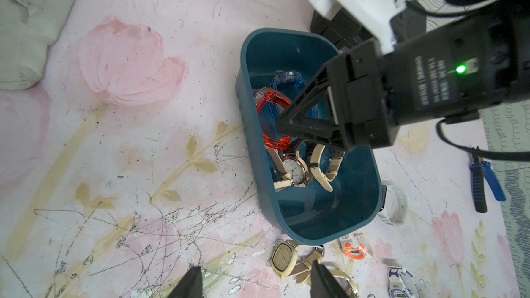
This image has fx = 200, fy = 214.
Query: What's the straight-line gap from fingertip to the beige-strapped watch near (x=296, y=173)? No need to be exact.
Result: Around 7 inches.
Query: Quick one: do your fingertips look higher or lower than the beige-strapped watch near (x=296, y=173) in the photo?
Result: Lower.
